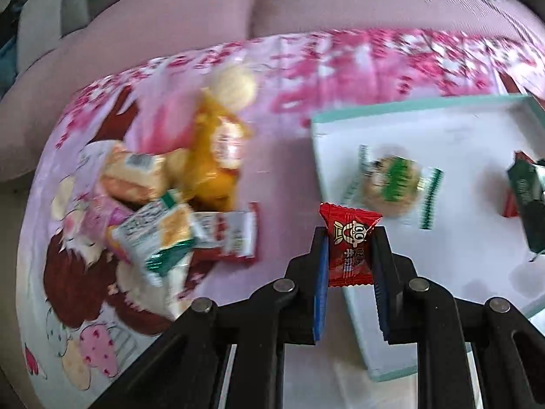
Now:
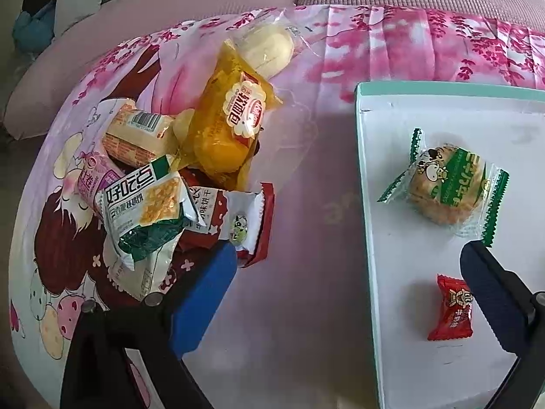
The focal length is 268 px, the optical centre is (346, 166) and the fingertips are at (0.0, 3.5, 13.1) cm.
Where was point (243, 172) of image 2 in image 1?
[232, 195]
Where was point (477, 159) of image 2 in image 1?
[413, 163]
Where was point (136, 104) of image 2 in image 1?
[124, 145]
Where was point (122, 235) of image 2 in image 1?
[147, 259]
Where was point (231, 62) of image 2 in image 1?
[211, 108]
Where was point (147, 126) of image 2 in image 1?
[142, 166]
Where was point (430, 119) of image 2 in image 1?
[376, 134]
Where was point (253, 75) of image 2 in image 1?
[230, 117]
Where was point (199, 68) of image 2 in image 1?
[177, 107]
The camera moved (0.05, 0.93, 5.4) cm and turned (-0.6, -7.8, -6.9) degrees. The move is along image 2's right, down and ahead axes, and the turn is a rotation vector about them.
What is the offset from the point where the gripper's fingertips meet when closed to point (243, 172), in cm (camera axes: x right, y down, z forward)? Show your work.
In image 1: (232, 195)
Lens distortion: too large to triangulate
Estimated depth ~ 17.4 cm
Right of the camera ~ -7.1 cm
Down from the camera ~ 0.4 cm
From the fingertips = (right, down, depth) - fingertips = (-7.1, 0.4, 17.4) - (0.0, 3.5, 13.1) = (-7.1, -3.1, 4.3) cm
Between the fingers? no
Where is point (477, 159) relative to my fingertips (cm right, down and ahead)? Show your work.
In image 1: (413, 163)
Lens distortion: too large to triangulate
Estimated depth ~ 16.5 cm
Right of the camera ~ 8.8 cm
Down from the camera ~ -0.5 cm
From the fingertips = (right, down, depth) - fingertips = (8.8, -0.5, 16.5) - (0.0, 3.5, 13.1) = (8.8, -4.0, 3.4) cm
Between the fingers? no
